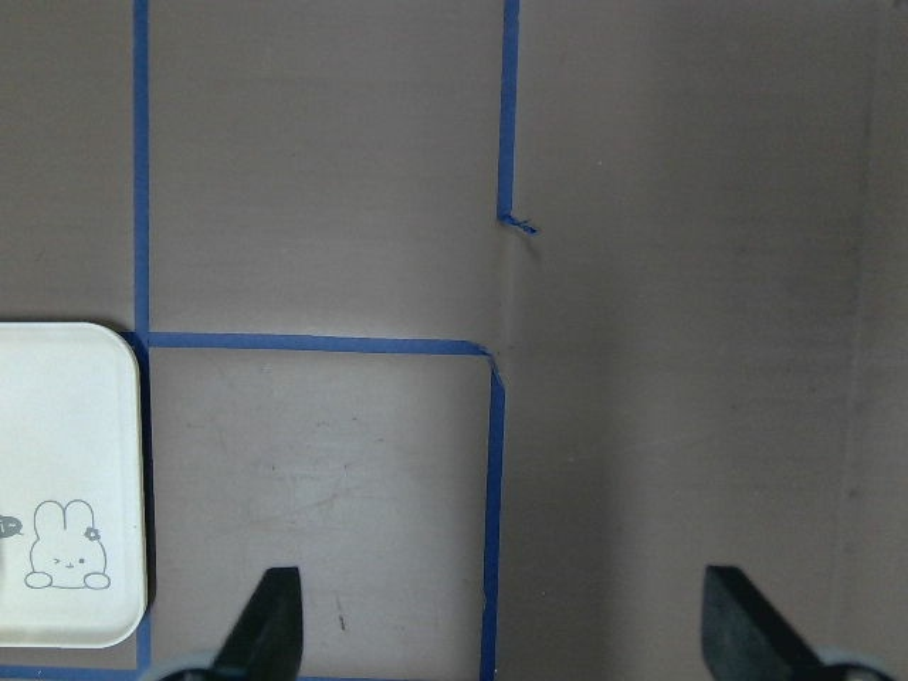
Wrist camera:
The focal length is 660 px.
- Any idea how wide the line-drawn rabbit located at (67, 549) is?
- 1.9 inches
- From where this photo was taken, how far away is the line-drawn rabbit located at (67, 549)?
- 17.8 inches
